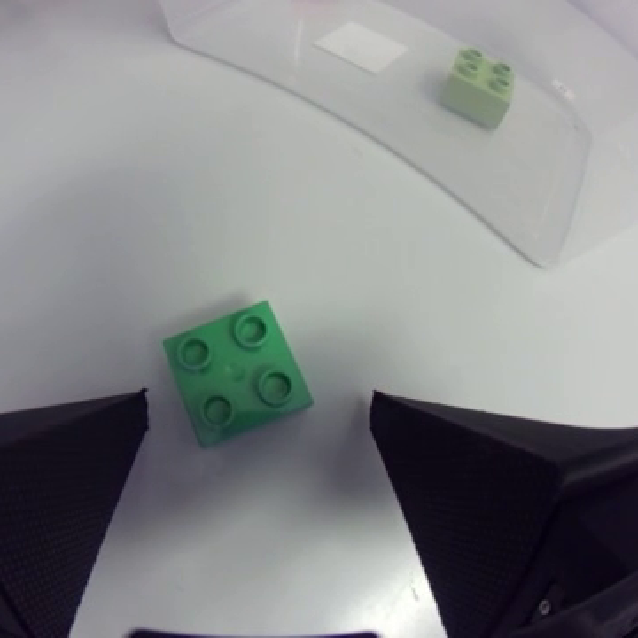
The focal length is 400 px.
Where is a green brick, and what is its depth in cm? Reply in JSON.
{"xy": [236, 369], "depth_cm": 10.4}
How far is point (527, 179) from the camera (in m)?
0.153
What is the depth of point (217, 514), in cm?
10.7
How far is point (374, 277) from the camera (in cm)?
13.5
